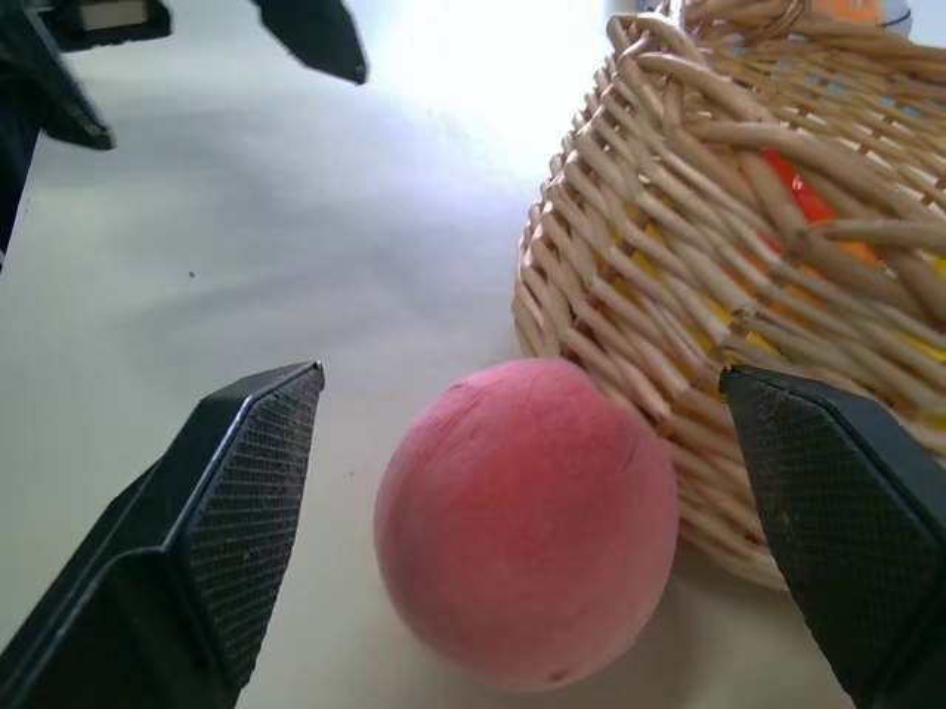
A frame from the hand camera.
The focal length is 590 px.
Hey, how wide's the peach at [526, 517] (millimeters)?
63
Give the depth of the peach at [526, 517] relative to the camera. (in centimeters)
10.9
